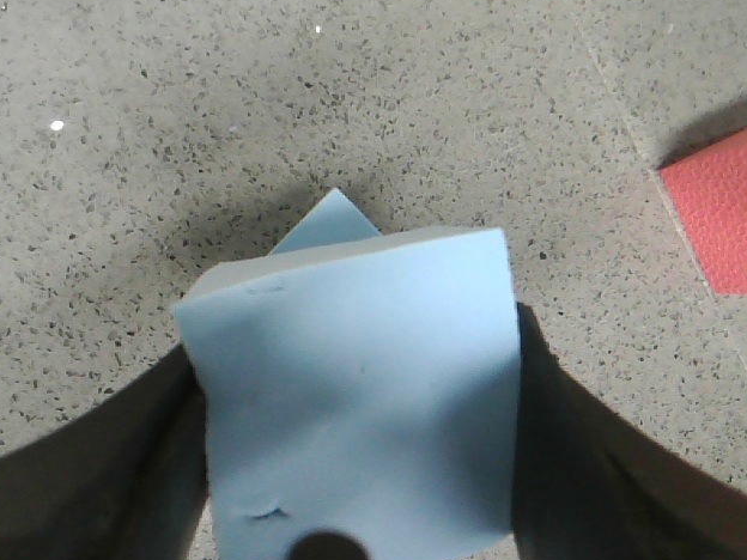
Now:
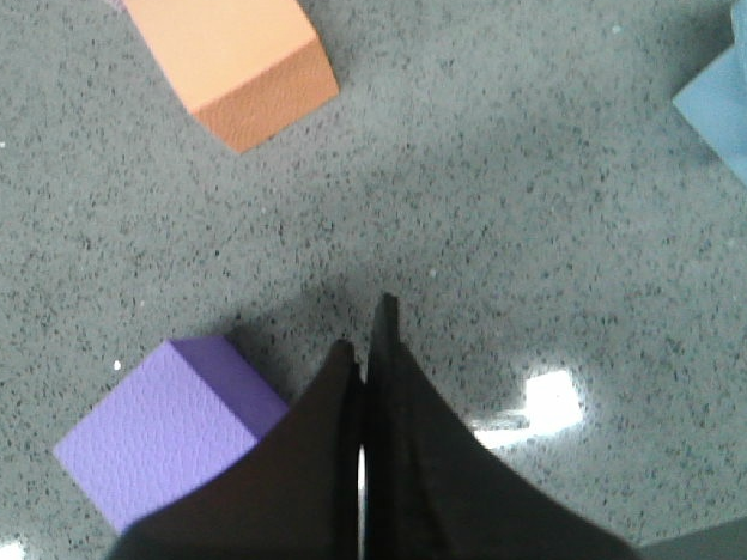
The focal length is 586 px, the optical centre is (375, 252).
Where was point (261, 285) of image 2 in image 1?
out of view
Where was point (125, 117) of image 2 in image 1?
out of view
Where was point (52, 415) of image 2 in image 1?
out of view
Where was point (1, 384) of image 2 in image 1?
out of view
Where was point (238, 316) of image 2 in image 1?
out of view
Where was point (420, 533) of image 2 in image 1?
on the gripper
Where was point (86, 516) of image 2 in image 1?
out of view
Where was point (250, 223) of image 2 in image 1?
out of view
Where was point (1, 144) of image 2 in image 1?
out of view
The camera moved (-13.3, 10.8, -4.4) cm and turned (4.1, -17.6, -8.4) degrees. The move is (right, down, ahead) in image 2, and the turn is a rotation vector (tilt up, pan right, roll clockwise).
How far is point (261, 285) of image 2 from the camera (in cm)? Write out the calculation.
In image 1: out of view, so can't triangulate
Depth ≈ 27.9 cm
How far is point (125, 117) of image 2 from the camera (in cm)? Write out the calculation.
In image 1: out of view, so can't triangulate
Depth ≈ 29.8 cm
